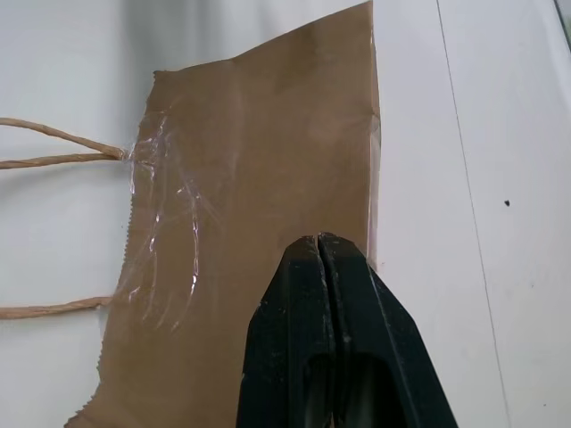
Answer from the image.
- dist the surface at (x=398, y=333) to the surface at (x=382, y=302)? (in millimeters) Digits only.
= 6
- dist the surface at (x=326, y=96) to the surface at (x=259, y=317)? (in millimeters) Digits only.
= 90
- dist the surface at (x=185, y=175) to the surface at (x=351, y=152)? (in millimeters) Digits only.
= 70
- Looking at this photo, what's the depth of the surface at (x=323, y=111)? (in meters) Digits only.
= 0.125
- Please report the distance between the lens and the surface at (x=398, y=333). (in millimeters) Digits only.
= 62
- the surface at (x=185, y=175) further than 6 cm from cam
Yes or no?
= yes
